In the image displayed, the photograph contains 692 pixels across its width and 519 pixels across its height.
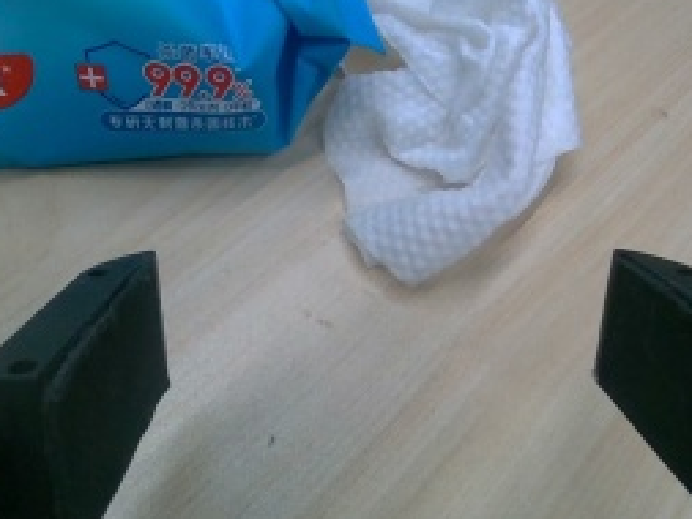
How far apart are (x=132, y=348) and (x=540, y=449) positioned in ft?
0.334

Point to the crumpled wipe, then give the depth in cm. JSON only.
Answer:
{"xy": [455, 113], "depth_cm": 17.1}

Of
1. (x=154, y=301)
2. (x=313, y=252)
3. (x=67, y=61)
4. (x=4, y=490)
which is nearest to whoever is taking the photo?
(x=4, y=490)

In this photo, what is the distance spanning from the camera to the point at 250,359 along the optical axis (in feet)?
0.465

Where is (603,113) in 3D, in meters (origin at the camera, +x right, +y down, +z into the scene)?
(0.089, -0.051, 0.207)

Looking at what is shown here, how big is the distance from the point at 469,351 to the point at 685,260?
78 millimetres

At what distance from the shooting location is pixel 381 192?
173 millimetres

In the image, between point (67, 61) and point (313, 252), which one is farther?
point (313, 252)

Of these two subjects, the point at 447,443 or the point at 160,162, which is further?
the point at 160,162

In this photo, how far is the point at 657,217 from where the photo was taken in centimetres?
18.6

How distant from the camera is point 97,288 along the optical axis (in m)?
0.081

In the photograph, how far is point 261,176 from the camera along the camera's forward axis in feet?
0.556

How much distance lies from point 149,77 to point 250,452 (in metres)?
0.090

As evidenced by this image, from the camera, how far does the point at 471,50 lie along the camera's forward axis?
16.6 cm

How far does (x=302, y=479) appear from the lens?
0.130 m

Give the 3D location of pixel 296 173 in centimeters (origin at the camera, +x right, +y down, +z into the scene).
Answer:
(-1.4, -2.5, 17.2)

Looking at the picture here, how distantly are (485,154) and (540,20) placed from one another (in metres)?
0.038

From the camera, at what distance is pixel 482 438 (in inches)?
5.58
